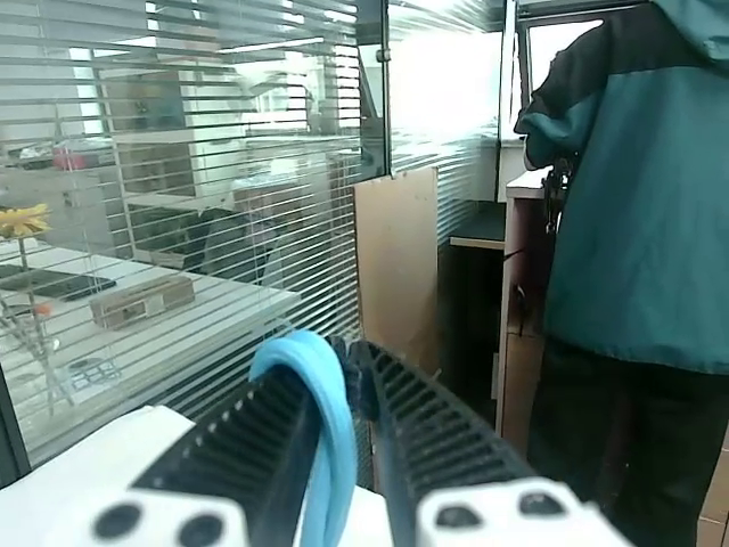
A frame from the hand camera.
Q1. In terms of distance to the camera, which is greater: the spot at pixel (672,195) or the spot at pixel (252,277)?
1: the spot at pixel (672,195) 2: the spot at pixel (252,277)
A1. 2

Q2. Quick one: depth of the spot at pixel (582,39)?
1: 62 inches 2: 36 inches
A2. 2

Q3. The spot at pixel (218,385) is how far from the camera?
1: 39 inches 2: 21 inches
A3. 1

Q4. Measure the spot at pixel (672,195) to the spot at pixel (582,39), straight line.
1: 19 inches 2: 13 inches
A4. 2

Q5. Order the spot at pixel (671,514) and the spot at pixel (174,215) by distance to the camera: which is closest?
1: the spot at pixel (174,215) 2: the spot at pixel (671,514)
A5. 1

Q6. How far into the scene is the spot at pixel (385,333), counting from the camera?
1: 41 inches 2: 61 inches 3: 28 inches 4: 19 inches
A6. 2

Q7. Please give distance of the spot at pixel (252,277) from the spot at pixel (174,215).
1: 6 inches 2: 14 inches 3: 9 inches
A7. 3

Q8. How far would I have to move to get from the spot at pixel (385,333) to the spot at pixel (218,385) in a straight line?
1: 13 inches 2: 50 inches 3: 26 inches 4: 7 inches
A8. 3

